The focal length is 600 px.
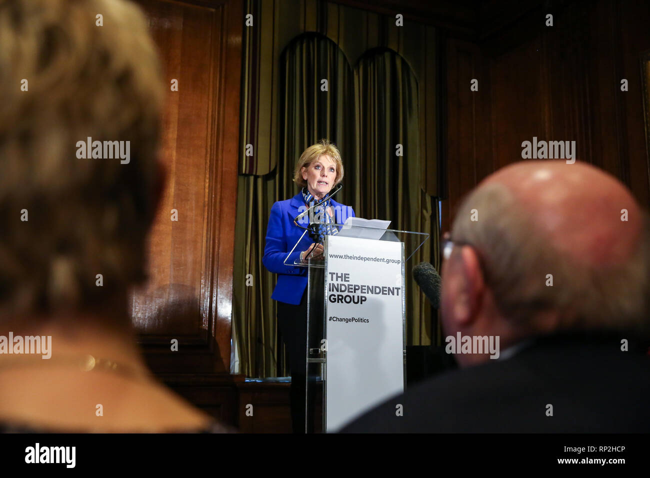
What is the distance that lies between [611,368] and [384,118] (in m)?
4.36

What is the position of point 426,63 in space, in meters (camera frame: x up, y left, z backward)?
(1.49, -0.86, -5.09)

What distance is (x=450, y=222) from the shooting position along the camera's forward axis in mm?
4984

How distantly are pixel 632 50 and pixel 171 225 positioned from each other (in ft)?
11.2

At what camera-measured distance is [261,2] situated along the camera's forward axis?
14.9 ft

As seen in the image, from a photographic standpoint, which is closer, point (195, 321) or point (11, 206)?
point (11, 206)

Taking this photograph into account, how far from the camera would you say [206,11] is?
4.50 meters

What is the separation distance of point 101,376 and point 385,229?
7.89 feet

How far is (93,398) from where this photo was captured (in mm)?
427

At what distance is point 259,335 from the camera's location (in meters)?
4.26

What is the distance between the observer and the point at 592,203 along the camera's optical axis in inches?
25.0

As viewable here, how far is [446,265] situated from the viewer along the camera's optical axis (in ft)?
2.45

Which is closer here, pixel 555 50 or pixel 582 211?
pixel 582 211

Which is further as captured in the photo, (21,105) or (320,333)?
(320,333)

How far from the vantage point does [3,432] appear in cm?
42

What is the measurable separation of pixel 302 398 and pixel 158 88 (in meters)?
2.78

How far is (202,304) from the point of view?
13.7 feet

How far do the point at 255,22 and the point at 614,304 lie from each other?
172 inches

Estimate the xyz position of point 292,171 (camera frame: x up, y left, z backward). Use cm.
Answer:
(50, 25, -449)

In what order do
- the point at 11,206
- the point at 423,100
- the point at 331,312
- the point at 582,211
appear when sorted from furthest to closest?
the point at 423,100 > the point at 331,312 > the point at 582,211 > the point at 11,206

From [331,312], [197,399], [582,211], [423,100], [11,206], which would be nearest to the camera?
[11,206]

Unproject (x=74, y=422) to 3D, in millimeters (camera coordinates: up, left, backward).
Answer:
(-129, 175, -419)

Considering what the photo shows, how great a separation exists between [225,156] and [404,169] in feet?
4.80
